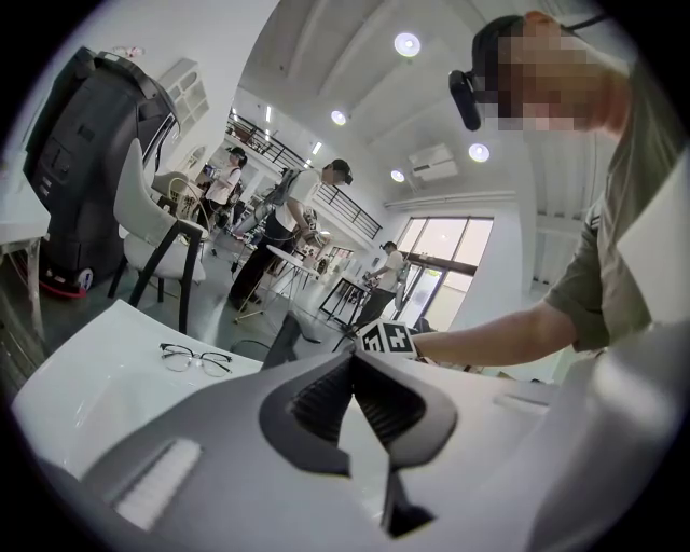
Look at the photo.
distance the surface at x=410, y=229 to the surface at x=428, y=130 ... 3.58 metres
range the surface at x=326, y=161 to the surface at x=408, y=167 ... 3.73 metres
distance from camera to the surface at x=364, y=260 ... 6.77 metres
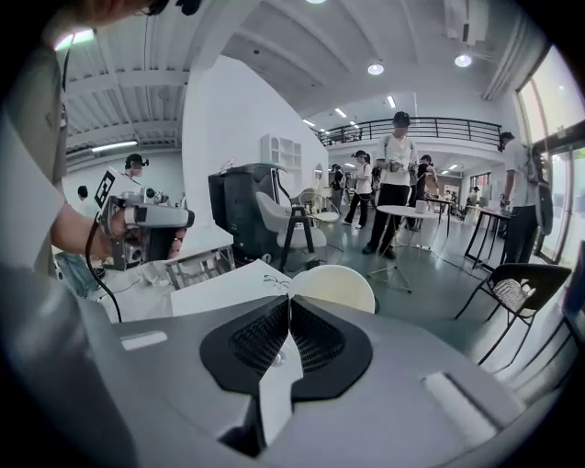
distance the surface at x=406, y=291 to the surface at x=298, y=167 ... 3.04 metres
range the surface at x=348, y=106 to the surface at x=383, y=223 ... 6.82 metres
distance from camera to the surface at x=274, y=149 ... 2.48 metres
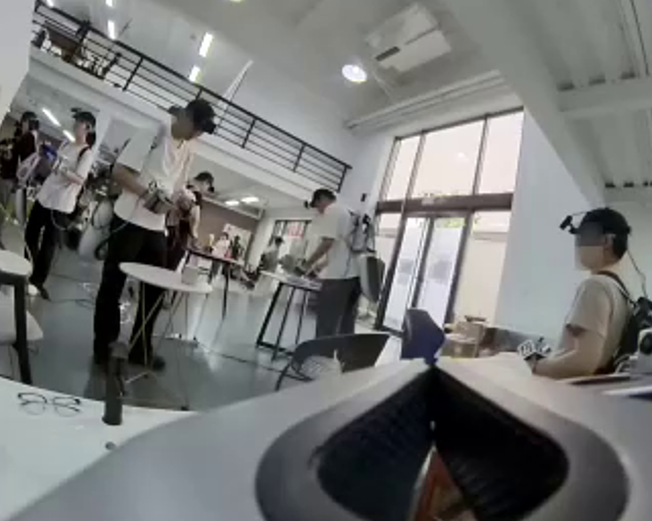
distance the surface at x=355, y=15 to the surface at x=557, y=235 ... 5.27 metres
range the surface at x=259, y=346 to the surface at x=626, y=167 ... 4.20 metres
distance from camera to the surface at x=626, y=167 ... 2.04 metres
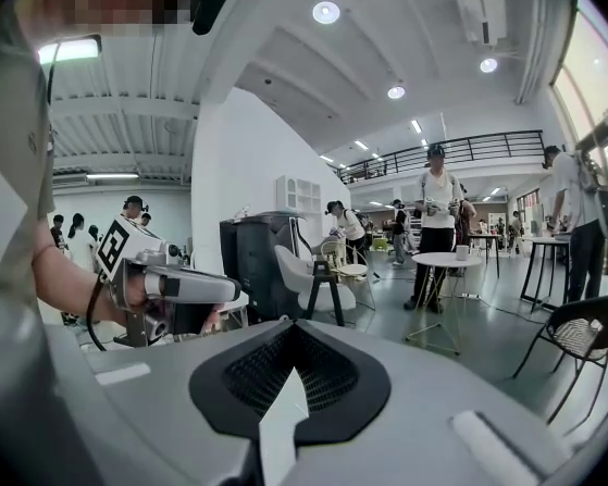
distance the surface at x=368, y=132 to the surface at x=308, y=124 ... 2.40 metres
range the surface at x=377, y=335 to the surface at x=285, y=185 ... 2.57 metres
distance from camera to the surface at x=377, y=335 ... 1.20 metres
